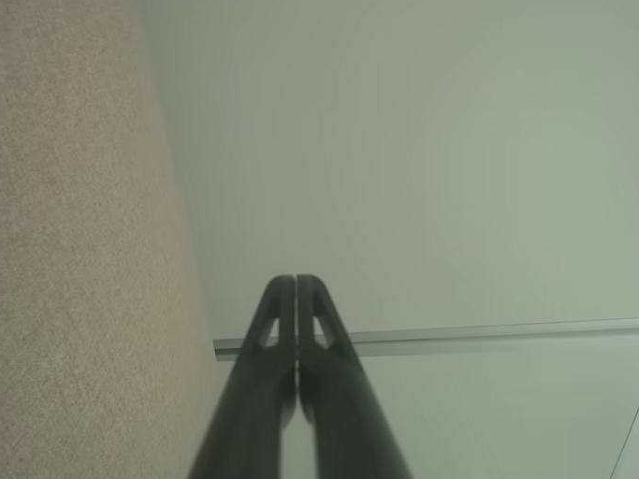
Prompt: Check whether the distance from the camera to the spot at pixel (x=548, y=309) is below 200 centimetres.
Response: yes

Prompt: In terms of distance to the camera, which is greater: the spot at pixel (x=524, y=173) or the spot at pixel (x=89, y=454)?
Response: the spot at pixel (x=524, y=173)

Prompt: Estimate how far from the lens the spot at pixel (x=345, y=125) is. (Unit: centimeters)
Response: about 74.2 centimetres

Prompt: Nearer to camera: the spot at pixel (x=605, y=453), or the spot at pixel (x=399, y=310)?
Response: the spot at pixel (x=399, y=310)

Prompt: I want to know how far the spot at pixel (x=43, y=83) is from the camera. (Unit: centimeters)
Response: about 22.9 centimetres

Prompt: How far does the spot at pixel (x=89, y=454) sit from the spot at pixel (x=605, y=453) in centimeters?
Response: about 125.7 centimetres

